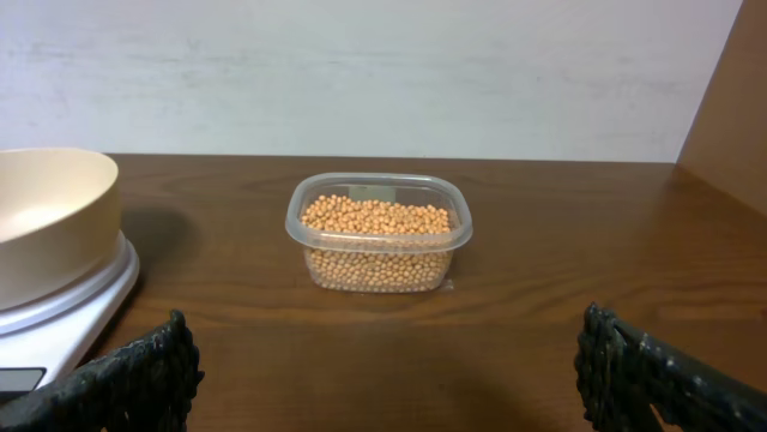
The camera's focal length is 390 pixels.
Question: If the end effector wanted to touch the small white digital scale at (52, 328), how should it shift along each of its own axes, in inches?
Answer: Left 9.3 inches, down 4.6 inches, forward 5.6 inches

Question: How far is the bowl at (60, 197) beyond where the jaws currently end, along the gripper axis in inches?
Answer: 9.8 inches

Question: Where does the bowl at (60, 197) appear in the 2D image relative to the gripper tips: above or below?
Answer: Above

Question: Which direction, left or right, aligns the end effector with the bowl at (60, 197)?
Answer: Left

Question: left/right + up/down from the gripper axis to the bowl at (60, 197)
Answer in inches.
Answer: Left 11.4 inches, down 2.3 inches

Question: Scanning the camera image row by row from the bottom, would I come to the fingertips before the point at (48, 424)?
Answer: No

